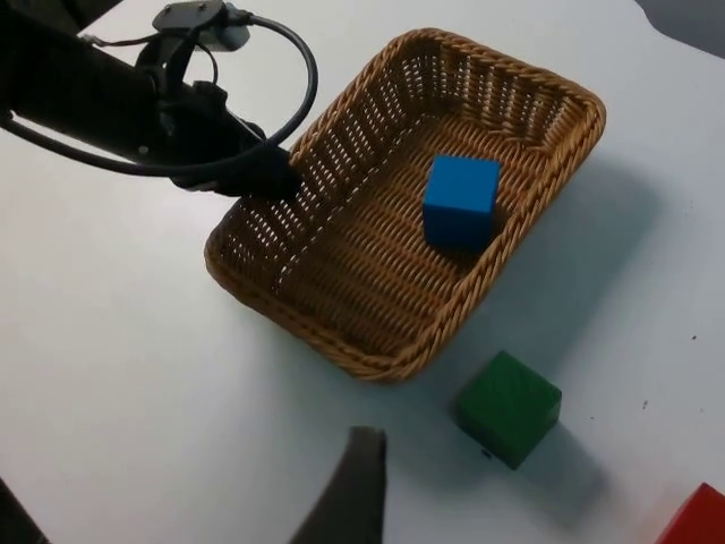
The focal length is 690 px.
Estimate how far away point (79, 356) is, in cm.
56.8
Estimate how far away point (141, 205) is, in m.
0.64
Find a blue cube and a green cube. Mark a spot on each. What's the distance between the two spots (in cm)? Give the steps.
Blue cube: at (461, 201), depth ≈ 50.9 cm
Green cube: at (510, 409), depth ≈ 43.8 cm
Difference in the image plane ≈ 14.3 cm
Depth difference = 50.9 − 43.8 = 7.1 cm
Total distance = √(difference in the image plane² + depth difference²) = √(14.3² + 7.1²) = 16.0 cm
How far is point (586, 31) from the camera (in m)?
0.67
